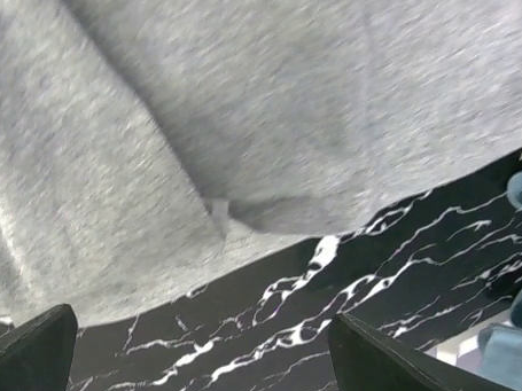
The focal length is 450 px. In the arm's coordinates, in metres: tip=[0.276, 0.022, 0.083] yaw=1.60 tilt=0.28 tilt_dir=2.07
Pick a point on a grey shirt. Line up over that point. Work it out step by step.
Grey shirt: at (134, 139)
Where the gripper would land: (165, 220)
Offset right in the image ~ -0.008 m
Offset up in the image ~ 0.033 m
Image right, in the arm's axes = (cos(yaw), sin(yaw)) = (cos(1.60), sin(1.60)) = (-0.029, 1.000)
Image up, in the arm's axes = (-sin(yaw), cos(yaw)) = (-1.000, -0.029)
Move = offset right * image right + offset up * image up = -0.008 * (-0.029, 1.000) + 0.033 * (-1.000, -0.029) = (-0.033, -0.009) m
Goal = tip + move = (0.276, 0.022) + (-0.033, -0.009) = (0.243, 0.013) m
Length of the move = sqrt((-0.033)**2 + (-0.009)**2) = 0.034 m
Lined up to begin with (within 0.02 m)? 0.034 >= 0.02, so no
